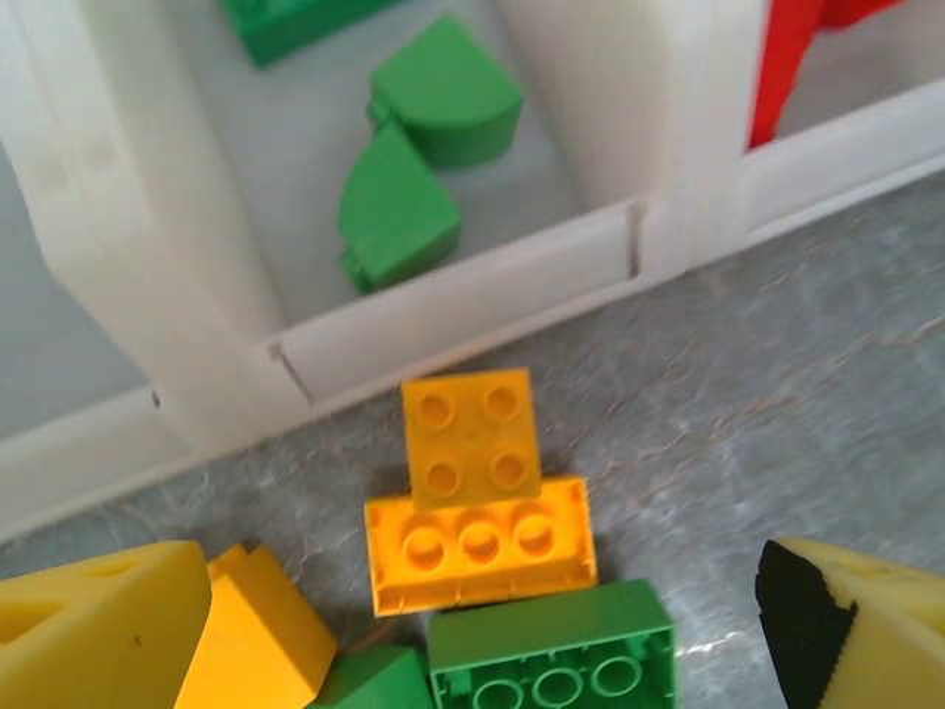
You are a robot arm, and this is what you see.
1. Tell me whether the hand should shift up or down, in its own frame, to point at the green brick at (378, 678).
Down
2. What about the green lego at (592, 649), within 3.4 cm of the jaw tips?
No
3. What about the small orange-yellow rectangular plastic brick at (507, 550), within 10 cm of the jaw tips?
Yes
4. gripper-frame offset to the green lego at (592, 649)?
Right 3.2 cm / down 6.6 cm / forward 3.6 cm
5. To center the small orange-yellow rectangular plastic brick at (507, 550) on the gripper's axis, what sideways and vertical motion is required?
Right 1.0 cm / down 5.0 cm
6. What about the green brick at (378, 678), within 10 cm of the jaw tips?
Yes
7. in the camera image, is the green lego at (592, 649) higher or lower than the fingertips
Lower
